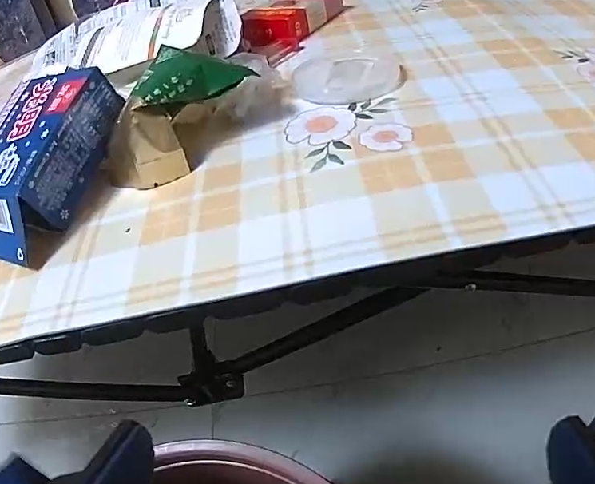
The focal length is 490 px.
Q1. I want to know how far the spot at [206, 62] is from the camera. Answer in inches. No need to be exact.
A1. roughly 10 in

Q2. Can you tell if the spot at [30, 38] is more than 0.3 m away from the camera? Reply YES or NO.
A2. YES

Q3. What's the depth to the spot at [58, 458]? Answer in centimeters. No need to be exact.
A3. roughly 70 cm

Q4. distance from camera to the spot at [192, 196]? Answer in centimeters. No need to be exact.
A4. roughly 24 cm

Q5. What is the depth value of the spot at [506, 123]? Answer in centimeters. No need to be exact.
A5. roughly 23 cm

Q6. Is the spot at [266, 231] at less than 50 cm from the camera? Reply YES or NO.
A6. YES

